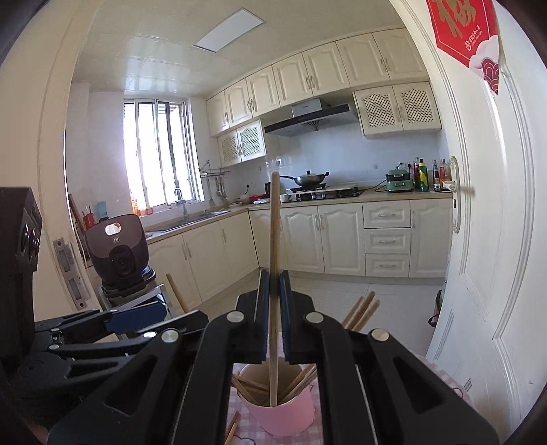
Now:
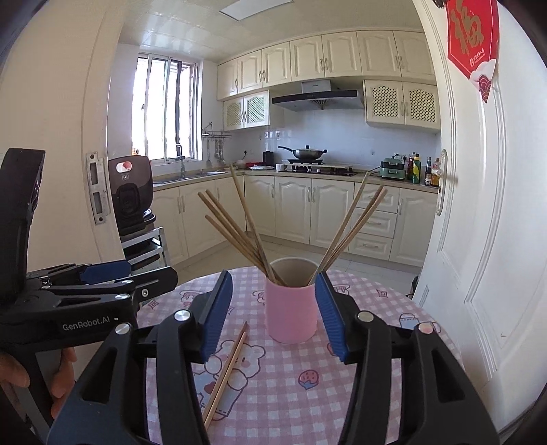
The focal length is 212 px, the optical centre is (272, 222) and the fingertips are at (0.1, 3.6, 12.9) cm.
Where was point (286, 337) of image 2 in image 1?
[277, 431]
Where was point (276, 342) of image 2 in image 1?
[269, 435]
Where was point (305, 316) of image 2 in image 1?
[299, 413]
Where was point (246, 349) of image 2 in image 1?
[236, 441]
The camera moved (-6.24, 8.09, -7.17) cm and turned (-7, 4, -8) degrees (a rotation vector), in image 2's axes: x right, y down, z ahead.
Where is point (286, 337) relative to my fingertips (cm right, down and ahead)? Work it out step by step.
In image 1: (277, 431)
Lens distortion: too large to triangulate
Depth ~ 27.1 cm
Right of the camera ~ 2.0 cm
Down from the camera ~ 16.4 cm
Offset = (right, down, depth) - fingertips = (2.0, 16.4, 27.1) - (0.1, 3.6, 12.9) = (1.9, 12.8, 14.2) cm
Between the fingers? no
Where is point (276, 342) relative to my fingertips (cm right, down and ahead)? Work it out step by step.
In image 1: (269, 435)
Lens distortion: too large to triangulate
Depth ~ 27.8 cm
Right of the camera ~ 0.6 cm
Down from the camera ~ 17.7 cm
Offset = (right, down, depth) - fingertips = (0.6, 17.7, 27.8) - (0.1, 3.6, 12.9) = (0.5, 14.1, 14.9) cm
Between the fingers? no
